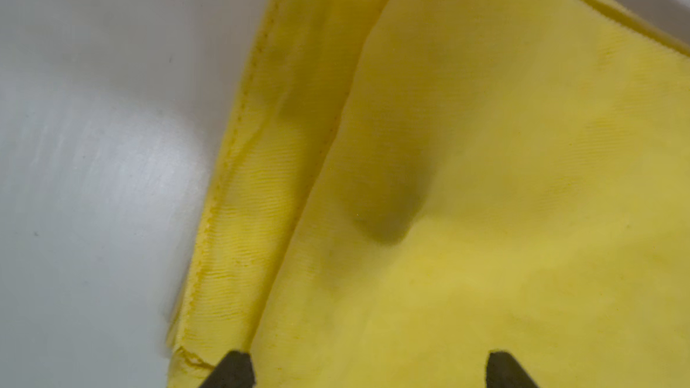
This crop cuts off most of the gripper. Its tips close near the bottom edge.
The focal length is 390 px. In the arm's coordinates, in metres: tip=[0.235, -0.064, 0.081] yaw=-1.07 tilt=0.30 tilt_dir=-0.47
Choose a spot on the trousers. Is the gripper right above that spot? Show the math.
Trousers: pixel (539, 196)
Going straight down, the gripper lands at: (339, 268)
Offset right in the image ≈ 0.071 m
Offset up in the image ≈ 0.020 m
Image right, in the arm's axes = (cos(yaw), sin(yaw)) = (cos(-1.07), sin(-1.07)) = (0.480, -0.877)
Image up, in the arm's axes = (-sin(yaw), cos(yaw)) = (0.877, 0.480)
Move = offset right × image right + offset up × image up = 0.071 × (0.480, -0.877) + 0.020 × (0.877, 0.480) = (0.052, -0.053) m
Target = tip + move = (0.235, -0.064) + (0.052, -0.053) = (0.287, -0.117) m
Distance to move = √(0.052² + (-0.053)²) = 0.074 m
Lined up (within 0.02 m)? 0.074 ≥ 0.02, so no
